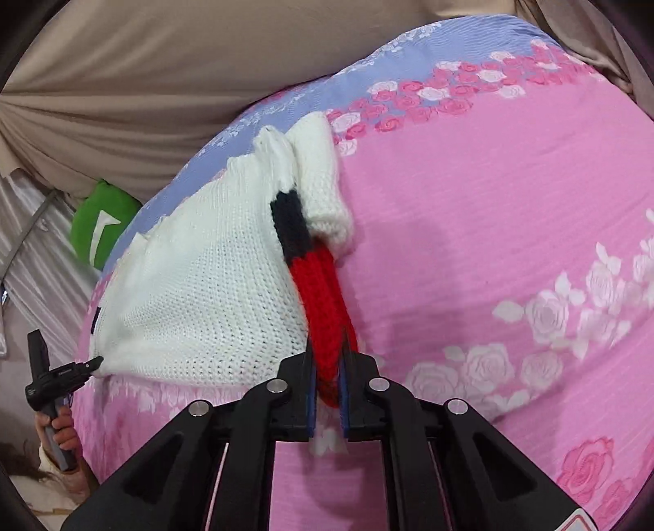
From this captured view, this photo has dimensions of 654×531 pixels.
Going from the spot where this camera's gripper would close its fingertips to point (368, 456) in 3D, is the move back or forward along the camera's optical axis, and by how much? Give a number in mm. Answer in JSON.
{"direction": "back", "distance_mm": 27}

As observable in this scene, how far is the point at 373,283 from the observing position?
0.145m

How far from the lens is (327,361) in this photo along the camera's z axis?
0.307 feet

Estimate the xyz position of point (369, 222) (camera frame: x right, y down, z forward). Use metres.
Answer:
(0.026, -0.036, 0.166)

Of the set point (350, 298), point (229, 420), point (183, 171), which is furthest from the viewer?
point (183, 171)

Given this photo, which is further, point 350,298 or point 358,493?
point 350,298

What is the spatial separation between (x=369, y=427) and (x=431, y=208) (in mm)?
134

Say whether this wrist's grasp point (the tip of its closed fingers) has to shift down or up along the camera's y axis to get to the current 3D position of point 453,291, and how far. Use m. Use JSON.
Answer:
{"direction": "up", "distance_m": 0.028}

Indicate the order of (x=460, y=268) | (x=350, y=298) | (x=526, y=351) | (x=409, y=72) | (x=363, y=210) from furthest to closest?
(x=409, y=72) > (x=363, y=210) > (x=350, y=298) > (x=460, y=268) > (x=526, y=351)

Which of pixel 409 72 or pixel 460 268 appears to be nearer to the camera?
pixel 460 268

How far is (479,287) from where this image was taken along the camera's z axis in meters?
0.115

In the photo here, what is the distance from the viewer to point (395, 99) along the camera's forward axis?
9.18 inches

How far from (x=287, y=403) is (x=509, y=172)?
0.186m

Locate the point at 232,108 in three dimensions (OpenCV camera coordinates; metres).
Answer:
(-0.239, -0.407, 0.478)

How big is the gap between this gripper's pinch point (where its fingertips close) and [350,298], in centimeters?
3.2

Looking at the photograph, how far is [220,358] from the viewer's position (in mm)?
151

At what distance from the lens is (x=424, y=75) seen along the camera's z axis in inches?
9.19

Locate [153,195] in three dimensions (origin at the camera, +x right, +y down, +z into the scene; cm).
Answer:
(-62.5, -28.6, 69.3)

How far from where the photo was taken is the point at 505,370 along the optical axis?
0.287 feet

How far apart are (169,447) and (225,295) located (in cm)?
13.5

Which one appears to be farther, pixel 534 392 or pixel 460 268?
pixel 460 268

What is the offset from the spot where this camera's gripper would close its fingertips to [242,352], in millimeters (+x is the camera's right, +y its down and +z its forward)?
(-57, 11, 17)

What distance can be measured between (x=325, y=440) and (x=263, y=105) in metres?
0.571

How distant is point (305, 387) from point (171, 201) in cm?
53.2

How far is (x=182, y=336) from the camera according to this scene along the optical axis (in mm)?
179

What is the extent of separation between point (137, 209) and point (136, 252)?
600mm

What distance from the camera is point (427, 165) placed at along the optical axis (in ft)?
0.547
